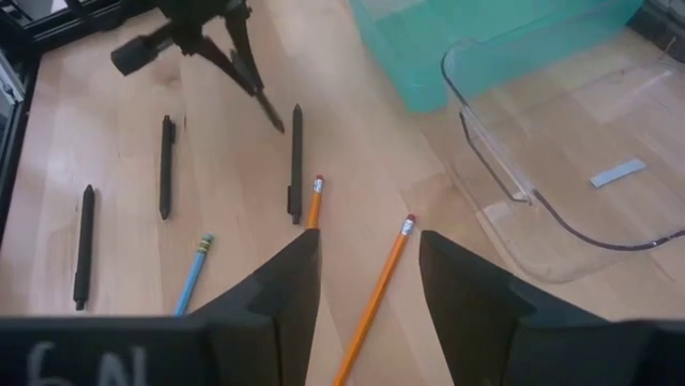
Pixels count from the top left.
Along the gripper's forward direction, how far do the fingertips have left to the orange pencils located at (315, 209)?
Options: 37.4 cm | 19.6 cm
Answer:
19.6 cm
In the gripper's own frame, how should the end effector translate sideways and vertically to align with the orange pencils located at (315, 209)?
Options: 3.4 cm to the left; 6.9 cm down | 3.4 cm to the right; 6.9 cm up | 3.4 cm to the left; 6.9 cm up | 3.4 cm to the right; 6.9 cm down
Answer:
3.4 cm to the left; 6.9 cm down
